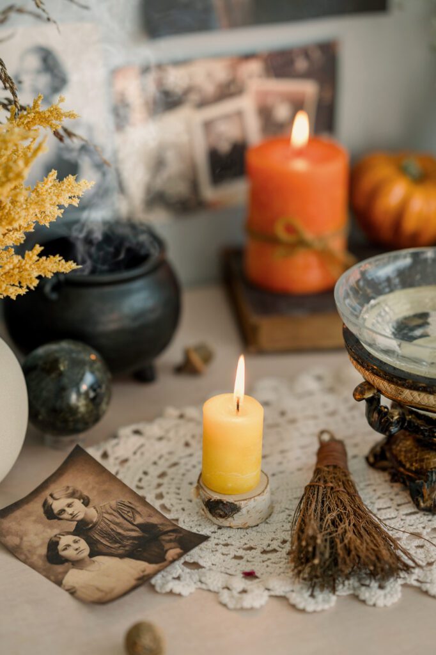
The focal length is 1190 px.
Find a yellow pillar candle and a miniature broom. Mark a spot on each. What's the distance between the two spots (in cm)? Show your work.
Yellow pillar candle: pixel (232, 441), depth ≈ 68.3 cm
Miniature broom: pixel (341, 528), depth ≈ 67.1 cm
Gap in the image plane ≈ 7.8 cm
Depth gap = 68.3 - 67.1 = 1.2 cm
Straight-line distance = √(gap in the image plane² + depth gap²) = √(7.8² + 1.2²) = 7.9 cm
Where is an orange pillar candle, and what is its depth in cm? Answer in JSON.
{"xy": [296, 213], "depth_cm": 87.0}
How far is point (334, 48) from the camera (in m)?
0.92
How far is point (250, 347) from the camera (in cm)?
87.6
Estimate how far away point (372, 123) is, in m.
0.96
